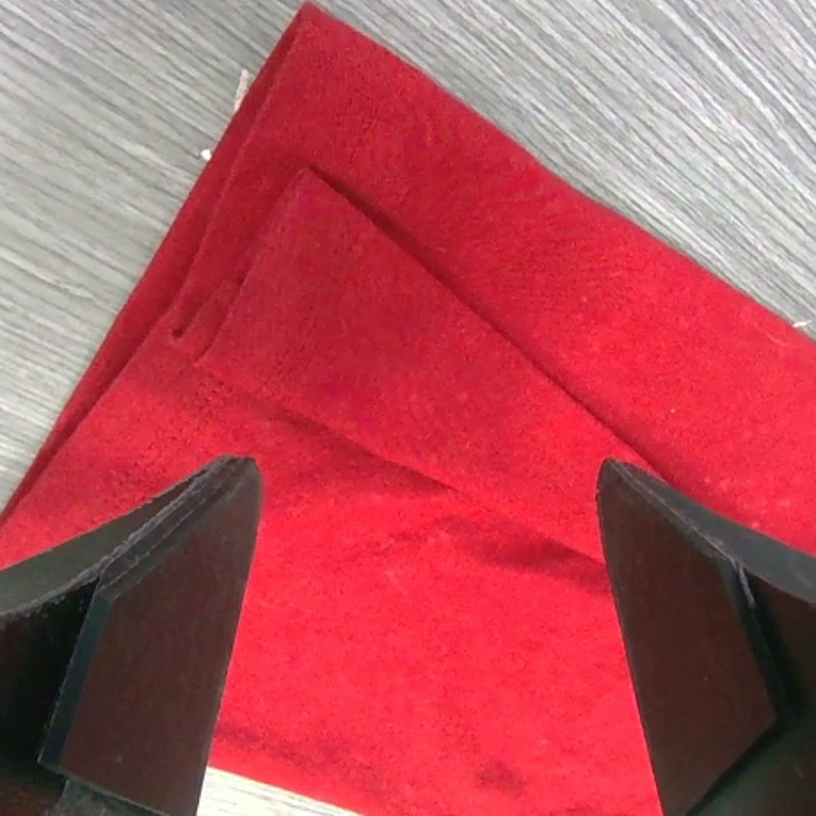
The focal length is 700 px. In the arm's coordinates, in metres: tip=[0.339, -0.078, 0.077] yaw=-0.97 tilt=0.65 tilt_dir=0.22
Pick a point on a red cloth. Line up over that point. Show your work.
Red cloth: pixel (379, 308)
Spot straight below the gripper: (372, 401)
Offset right in the image ~ 0.002 m
Offset up in the image ~ 0.026 m
Image right, in the arm's axes = (cos(yaw), sin(yaw)) = (cos(-0.97), sin(-0.97)) = (0.565, -0.825)
Image up, in the arm's axes = (-sin(yaw), cos(yaw)) = (0.825, 0.565)
Move = offset right * image right + offset up * image up = 0.002 * (0.565, -0.825) + 0.026 * (0.825, 0.565) = (0.023, 0.013) m
Target = tip + move = (0.339, -0.078) + (0.023, 0.013) = (0.362, -0.065) m
Length of the move = sqrt(0.023**2 + 0.013**2) = 0.026 m
Lined up to begin with (within 0.02 m)? 0.026 >= 0.02, so no
